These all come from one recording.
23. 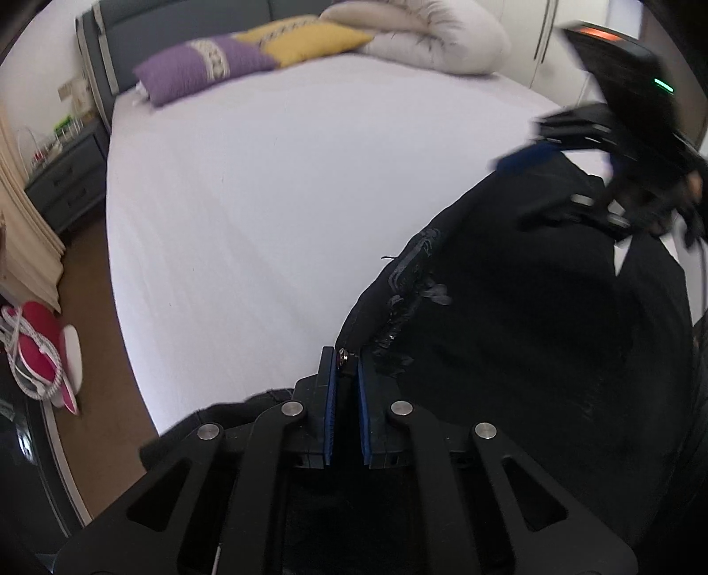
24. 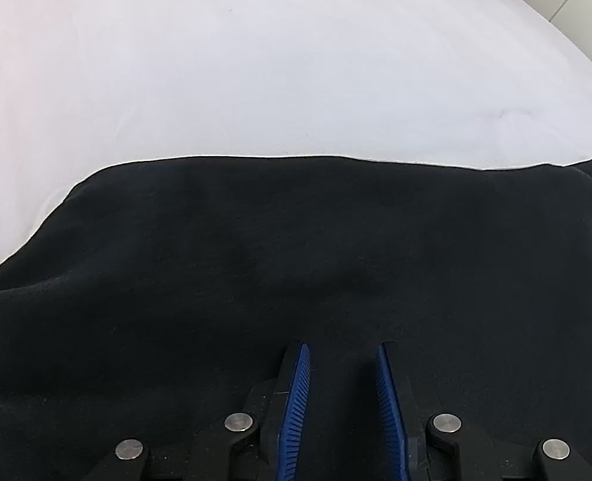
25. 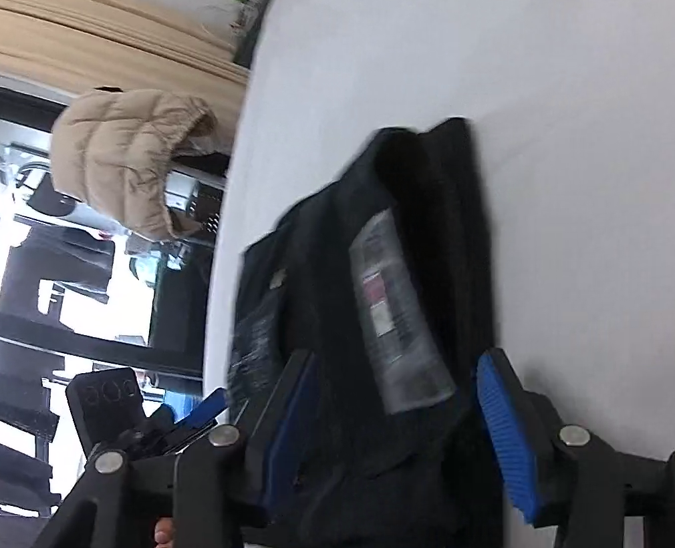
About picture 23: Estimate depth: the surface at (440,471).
Around 5.1 cm.

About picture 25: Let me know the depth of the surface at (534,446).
I'd estimate 7.3 cm.

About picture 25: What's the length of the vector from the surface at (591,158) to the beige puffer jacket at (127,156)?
About 144.6 cm.

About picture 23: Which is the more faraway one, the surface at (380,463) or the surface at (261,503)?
The surface at (380,463) is further away.

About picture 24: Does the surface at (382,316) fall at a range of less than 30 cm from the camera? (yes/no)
Yes.

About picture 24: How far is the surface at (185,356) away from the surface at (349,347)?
Close to 5.6 cm.

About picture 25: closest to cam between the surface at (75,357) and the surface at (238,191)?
The surface at (238,191) is nearer.

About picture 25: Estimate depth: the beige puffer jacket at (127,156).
Depth: 126.9 cm.

